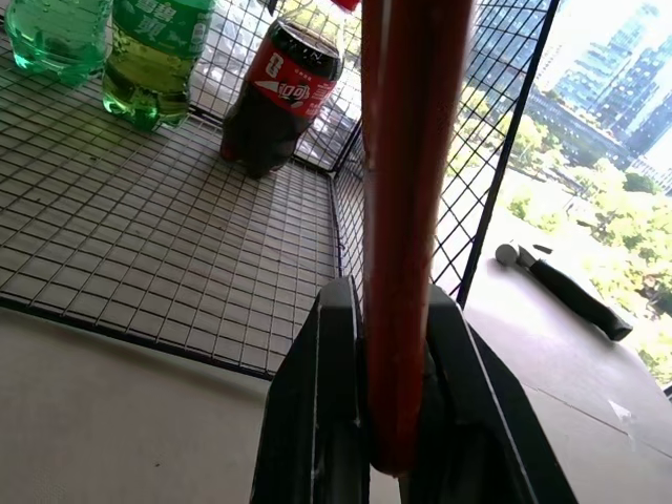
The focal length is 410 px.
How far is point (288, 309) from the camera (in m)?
0.238
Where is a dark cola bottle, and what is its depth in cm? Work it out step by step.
Pixel: (295, 70)
Edge pixels: (252, 62), (326, 99)
Apparent span = √((326 - 252)² + (99 - 62)²) = 83 px
True span ≈ 5.6 cm
Depth = focal length × true span / apparent span = 410 × 5.6 / 83 = 27.7 cm
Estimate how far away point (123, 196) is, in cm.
24.0
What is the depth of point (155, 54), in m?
0.259
